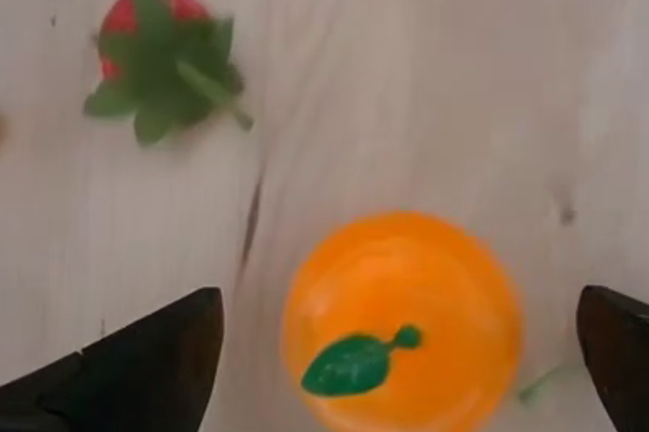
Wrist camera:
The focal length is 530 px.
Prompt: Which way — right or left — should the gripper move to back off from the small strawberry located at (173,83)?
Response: right

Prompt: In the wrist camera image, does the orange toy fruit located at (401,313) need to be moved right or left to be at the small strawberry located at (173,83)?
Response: left

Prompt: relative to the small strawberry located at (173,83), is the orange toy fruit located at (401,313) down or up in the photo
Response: down

